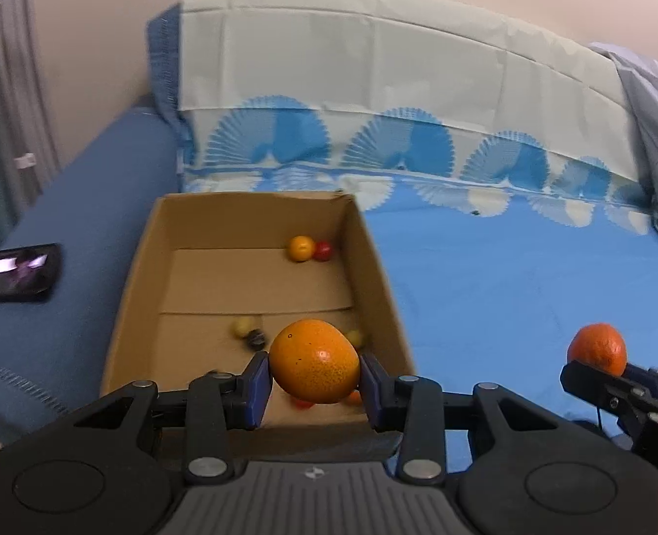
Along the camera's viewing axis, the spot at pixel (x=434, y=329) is 20.5 in out.
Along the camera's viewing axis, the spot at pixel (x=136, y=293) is 14.5 in out.
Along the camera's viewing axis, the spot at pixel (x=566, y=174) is 33.6 in out.
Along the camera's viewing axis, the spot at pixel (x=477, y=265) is 25.0 in out.
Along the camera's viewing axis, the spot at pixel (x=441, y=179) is 32.8 in out.
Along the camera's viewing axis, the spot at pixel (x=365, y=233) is 18.6 in out.
